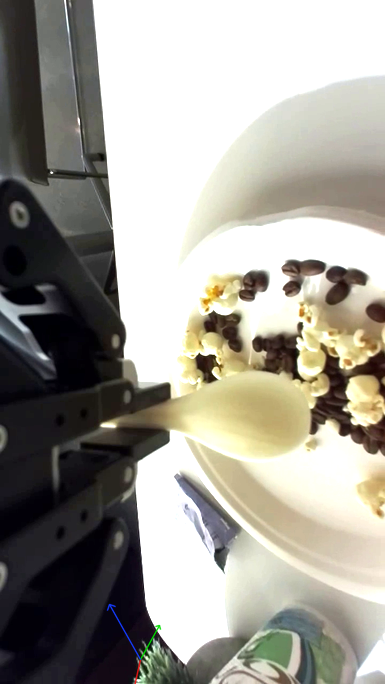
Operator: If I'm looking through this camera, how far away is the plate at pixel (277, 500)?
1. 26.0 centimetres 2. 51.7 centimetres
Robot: 1
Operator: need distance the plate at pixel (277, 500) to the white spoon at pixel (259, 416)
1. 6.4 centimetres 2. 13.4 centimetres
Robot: 2
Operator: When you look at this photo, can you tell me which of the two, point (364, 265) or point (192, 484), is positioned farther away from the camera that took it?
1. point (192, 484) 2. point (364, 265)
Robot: 1
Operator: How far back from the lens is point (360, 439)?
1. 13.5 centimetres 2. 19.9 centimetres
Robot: 2
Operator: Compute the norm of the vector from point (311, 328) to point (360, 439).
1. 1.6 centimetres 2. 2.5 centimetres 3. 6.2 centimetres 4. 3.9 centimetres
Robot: 3
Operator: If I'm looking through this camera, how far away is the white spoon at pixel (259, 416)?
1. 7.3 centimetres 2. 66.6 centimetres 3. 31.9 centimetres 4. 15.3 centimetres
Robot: 4
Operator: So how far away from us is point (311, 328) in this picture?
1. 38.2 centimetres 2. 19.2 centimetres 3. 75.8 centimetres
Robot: 2
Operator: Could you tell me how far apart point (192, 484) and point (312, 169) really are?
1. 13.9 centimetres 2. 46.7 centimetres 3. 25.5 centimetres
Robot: 3
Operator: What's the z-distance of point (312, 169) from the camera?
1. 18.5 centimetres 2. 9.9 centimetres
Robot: 1
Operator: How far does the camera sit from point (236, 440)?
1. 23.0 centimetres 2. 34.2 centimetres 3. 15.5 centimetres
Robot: 3
